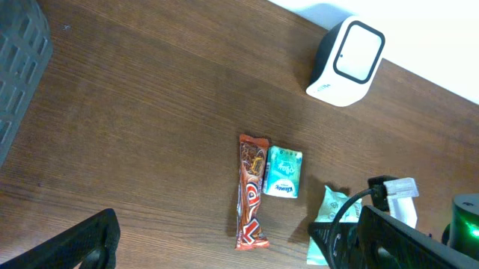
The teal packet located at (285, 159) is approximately 0.056 meters in width.
